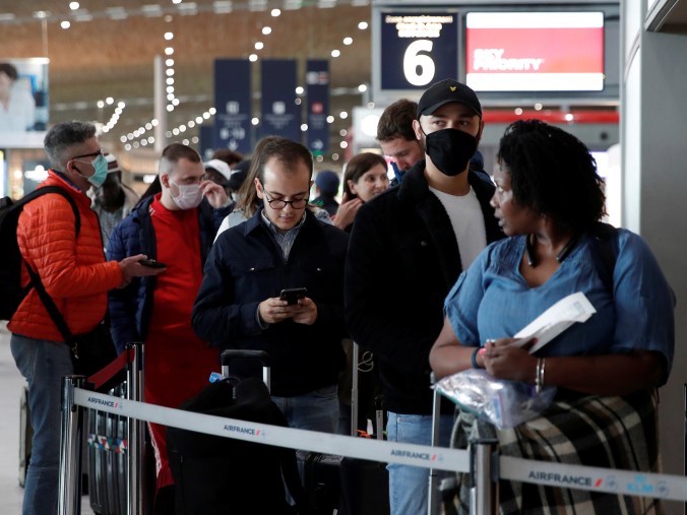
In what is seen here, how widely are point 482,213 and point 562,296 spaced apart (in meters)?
0.78

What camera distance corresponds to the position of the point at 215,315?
3736mm

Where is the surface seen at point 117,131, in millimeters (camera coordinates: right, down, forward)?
(-10459, -5829, 49857)

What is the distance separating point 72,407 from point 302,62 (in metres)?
28.9

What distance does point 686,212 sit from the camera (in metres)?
4.20

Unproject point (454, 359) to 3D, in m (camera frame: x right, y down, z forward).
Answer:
(0.26, 0.24, 2.51)

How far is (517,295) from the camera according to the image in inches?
94.7

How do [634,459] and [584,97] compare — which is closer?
[634,459]

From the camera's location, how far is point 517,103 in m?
7.40

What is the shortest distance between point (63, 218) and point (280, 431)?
74.2 inches

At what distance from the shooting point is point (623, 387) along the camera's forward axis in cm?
231

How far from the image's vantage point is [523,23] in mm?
7405

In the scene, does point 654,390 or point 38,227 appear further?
point 38,227

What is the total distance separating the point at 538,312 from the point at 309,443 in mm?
805

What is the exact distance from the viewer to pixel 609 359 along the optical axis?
7.52ft

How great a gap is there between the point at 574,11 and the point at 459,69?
2.83ft

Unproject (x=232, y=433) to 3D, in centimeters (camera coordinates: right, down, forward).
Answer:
(-31, 49, 301)

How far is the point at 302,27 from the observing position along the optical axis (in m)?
25.1

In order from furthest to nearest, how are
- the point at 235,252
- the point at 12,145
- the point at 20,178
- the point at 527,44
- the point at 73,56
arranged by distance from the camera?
the point at 73,56 → the point at 20,178 → the point at 12,145 → the point at 527,44 → the point at 235,252

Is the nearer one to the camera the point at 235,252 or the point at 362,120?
the point at 235,252

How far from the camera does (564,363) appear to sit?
2288 mm

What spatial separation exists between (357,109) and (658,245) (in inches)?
454

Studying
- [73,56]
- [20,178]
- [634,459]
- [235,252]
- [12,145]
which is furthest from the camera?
[73,56]
